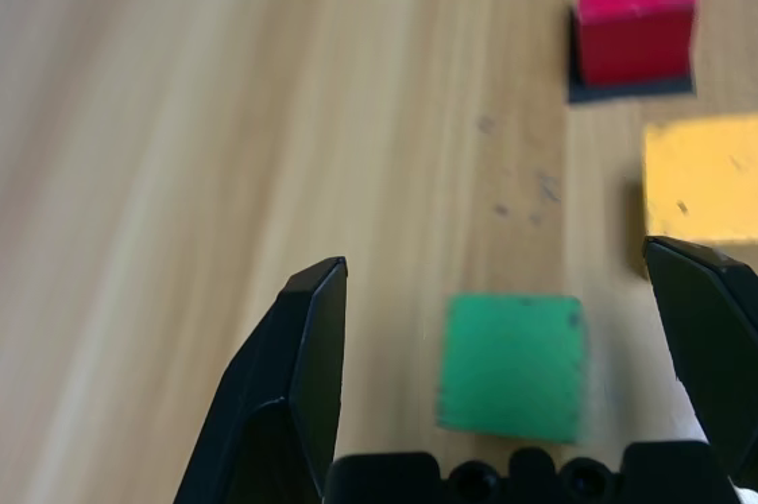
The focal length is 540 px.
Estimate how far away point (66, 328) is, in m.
0.262
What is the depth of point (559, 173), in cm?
21.4
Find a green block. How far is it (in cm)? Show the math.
Location: (515, 365)
Opposite edges: (441, 358), (588, 371)
Span in the image = √((588 - 441)² + (371 - 358)²) = 148 px
Real span ≈ 4.2 cm
Depth = focal length × real span / span in the image = 540 × 4.2 / 148 = 15.3 cm
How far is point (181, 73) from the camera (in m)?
0.307
